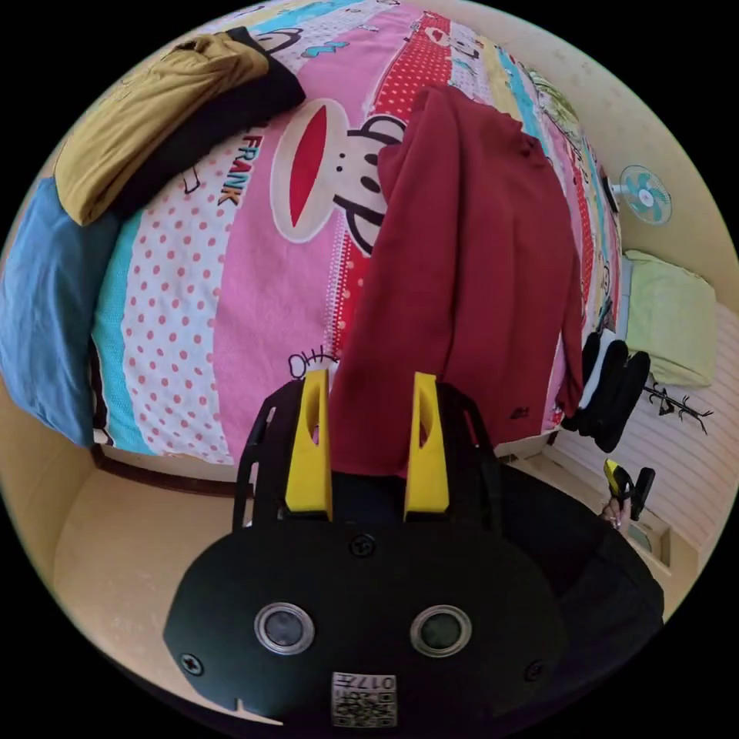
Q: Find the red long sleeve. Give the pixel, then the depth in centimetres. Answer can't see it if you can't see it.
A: (x=469, y=255), 19.8 cm
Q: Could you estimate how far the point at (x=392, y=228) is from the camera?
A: 16.7 cm
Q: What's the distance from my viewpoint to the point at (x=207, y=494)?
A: 72.7 cm
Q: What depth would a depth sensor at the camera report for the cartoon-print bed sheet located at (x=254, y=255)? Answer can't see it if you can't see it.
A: 15.1 cm
